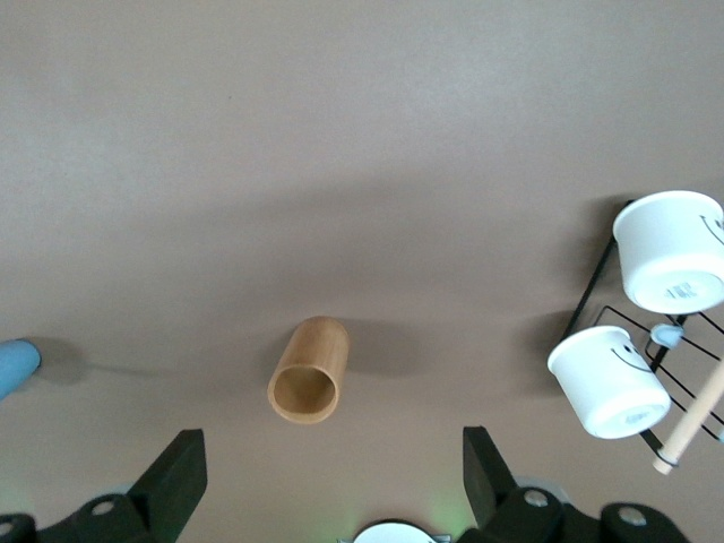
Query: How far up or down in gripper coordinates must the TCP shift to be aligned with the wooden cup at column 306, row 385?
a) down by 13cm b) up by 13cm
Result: a
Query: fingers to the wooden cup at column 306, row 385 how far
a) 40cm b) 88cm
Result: a
